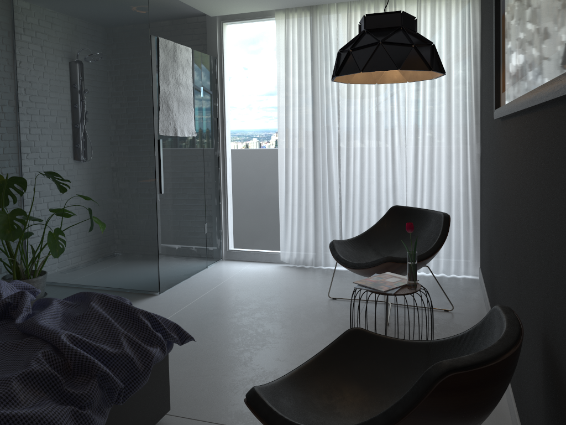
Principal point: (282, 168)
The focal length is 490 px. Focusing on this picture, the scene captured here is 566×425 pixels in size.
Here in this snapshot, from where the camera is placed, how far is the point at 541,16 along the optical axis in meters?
1.47

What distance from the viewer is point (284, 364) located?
271 centimetres

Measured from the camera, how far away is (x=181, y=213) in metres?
4.33

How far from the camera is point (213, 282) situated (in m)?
4.32

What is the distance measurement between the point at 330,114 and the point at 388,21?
216 centimetres

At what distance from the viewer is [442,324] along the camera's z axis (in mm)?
3248

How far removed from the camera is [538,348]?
1.57m

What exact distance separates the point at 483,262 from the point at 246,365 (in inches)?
84.7

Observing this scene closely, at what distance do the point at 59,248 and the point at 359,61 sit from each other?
2511 mm

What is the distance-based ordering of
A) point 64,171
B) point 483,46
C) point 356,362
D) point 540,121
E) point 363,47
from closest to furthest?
point 540,121 → point 356,362 → point 363,47 → point 483,46 → point 64,171

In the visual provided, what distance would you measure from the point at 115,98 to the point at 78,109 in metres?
0.38

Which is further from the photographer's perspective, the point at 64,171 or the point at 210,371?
the point at 64,171

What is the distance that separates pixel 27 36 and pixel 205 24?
169 cm

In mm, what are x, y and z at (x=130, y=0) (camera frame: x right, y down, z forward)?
(-1226, -1347, 3917)

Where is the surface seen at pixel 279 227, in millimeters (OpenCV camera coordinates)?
(-37, 599, 4980)

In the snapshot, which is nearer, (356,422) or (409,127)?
(356,422)

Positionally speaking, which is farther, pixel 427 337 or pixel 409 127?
pixel 409 127

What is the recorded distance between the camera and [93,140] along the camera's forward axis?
412 centimetres

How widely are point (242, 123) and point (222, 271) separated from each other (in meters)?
1.51

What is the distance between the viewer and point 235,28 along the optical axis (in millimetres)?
4991

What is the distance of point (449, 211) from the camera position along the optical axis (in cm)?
429

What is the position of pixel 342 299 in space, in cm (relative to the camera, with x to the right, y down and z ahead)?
(46, 101, 378)

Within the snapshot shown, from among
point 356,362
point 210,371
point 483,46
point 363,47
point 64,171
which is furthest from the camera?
point 64,171
